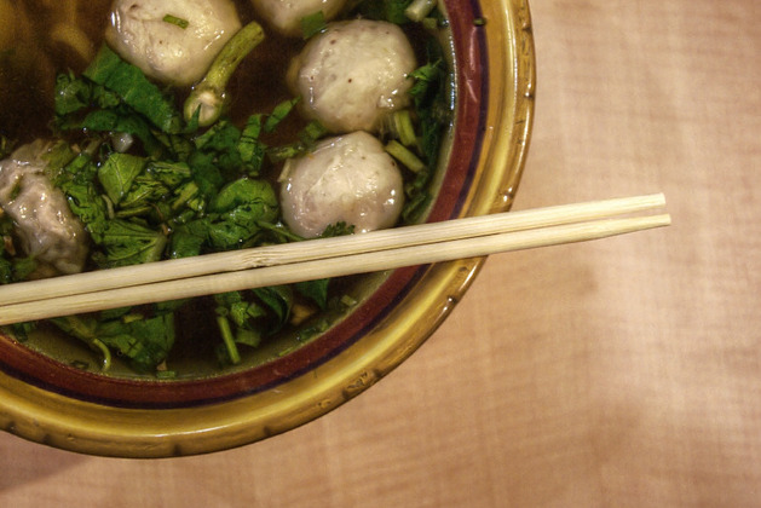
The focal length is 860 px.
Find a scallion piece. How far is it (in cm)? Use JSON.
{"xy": [220, 76], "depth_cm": 24.7}
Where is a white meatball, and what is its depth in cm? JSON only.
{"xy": [353, 74], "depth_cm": 23.9}
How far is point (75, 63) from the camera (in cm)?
25.2
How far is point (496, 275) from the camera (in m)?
0.273
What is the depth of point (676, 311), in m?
0.282
